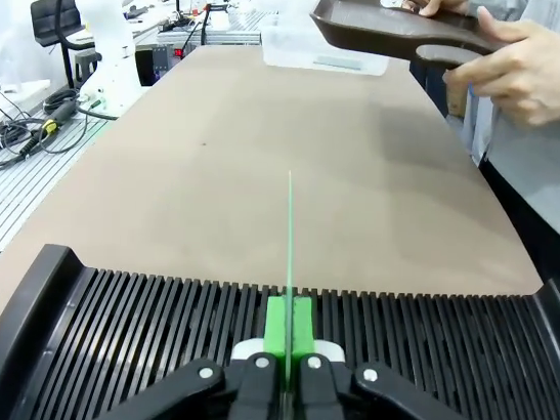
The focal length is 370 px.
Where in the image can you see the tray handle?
[431,44]

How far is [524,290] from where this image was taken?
306 millimetres

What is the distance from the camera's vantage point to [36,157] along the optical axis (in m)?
0.77

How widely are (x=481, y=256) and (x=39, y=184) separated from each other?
808mm

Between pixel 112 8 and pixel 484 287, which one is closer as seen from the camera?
pixel 484 287

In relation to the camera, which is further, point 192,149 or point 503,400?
point 192,149

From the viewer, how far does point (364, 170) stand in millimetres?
470

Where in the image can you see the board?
(290, 242)

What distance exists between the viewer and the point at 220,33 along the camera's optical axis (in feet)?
5.88

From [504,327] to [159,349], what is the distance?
26.8 cm

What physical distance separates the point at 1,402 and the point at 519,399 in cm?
35.7

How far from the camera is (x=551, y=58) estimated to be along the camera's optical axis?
0.771ft

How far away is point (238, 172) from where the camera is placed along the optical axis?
1.496 feet

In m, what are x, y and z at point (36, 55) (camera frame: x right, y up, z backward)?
(-2.139, 1.368, -2.517)

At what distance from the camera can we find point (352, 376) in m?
0.10

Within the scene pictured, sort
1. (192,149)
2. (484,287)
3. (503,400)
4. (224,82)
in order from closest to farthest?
(503,400) → (484,287) → (192,149) → (224,82)

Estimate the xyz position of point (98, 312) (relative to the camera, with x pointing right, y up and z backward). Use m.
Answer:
(-0.141, -0.079, -0.253)

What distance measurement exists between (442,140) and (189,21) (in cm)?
186.1

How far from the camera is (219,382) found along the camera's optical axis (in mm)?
95
